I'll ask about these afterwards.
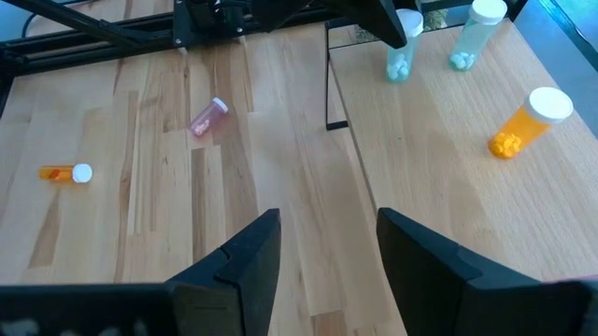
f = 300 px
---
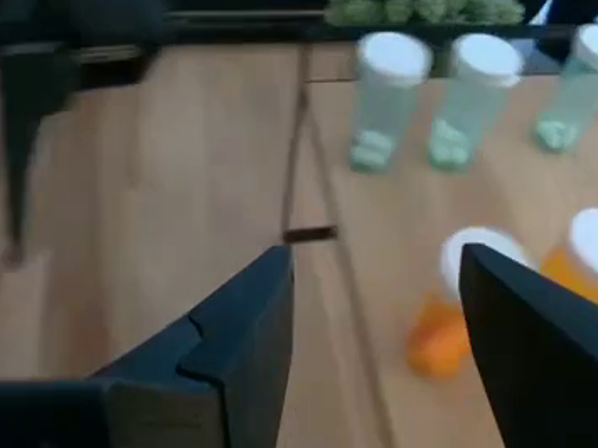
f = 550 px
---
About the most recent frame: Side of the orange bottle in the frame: right.
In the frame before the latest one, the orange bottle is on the right.
